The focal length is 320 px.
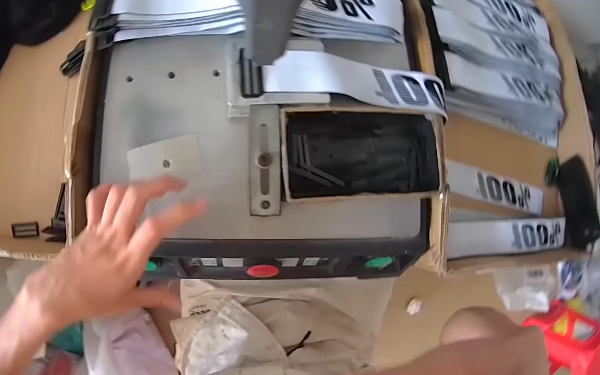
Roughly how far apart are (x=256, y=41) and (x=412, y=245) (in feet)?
0.908

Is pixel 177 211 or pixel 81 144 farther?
pixel 81 144

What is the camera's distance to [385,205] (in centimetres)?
33.1

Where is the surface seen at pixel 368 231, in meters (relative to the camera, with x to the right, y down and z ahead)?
(0.074, 0.046, 0.333)

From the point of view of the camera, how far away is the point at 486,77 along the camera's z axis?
15.81 inches

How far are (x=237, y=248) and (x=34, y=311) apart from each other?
8.72 inches

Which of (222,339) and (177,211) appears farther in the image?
(222,339)

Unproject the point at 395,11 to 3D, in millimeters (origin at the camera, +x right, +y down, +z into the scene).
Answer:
(116, -206, 319)

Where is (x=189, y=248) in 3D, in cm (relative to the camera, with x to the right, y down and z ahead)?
(-12.5, 6.9, 34.1)

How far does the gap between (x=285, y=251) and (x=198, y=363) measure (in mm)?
245

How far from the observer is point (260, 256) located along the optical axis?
1.133 feet

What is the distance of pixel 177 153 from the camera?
310 millimetres

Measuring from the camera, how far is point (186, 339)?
42.2 cm

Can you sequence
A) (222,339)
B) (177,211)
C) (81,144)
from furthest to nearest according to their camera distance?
(222,339), (81,144), (177,211)

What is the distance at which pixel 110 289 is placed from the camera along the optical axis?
0.705 ft

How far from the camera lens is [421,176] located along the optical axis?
1.136ft

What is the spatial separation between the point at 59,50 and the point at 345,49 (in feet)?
1.401

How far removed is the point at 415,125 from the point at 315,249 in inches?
7.38

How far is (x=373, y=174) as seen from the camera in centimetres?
33.3

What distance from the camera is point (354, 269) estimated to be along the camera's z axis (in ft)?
1.289

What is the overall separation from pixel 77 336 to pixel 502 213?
1203mm

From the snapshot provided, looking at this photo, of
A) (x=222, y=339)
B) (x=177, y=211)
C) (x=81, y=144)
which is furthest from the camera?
(x=222, y=339)
